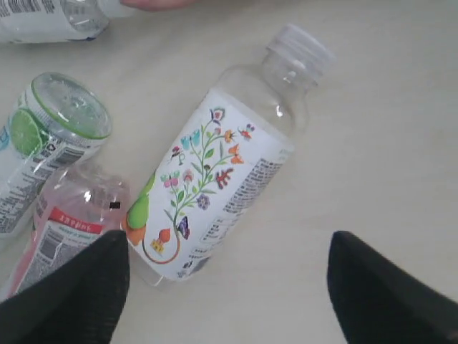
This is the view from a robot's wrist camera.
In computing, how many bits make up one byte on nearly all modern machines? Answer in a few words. Eight bits.
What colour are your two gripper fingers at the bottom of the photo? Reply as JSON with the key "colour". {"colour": "black"}
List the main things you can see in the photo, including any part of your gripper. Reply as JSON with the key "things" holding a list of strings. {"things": ["clear bottle with a floral label", "white and green container with a barcode", "pinkish container with a red and white barcode label", "partly visible white item with printed text", "light-coloured surface", "black gripper fingers"]}
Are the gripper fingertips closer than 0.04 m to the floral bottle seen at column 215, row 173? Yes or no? no
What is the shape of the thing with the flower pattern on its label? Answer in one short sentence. It is roughly a cylinder that narrows to a neck at one end.
